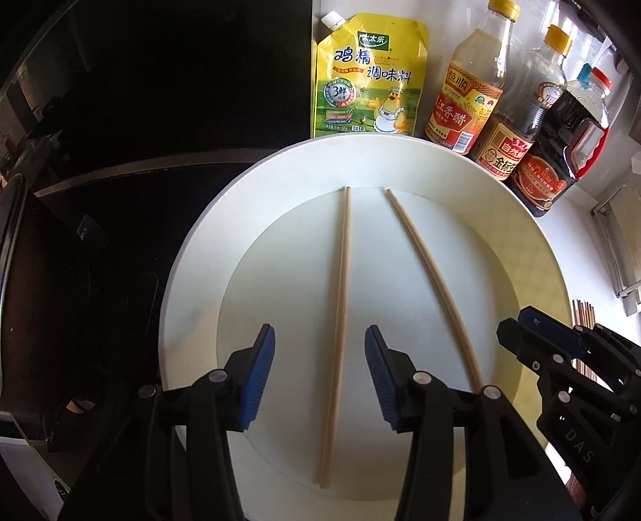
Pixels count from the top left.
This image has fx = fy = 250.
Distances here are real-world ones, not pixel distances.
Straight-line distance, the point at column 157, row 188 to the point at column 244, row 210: 179 millimetres.
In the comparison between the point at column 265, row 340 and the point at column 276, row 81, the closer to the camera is the point at column 265, row 340.
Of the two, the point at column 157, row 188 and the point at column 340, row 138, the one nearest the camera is the point at column 340, row 138.
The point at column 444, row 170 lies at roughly 183 millimetres from the camera.
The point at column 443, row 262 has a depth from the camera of 190 millimetres.
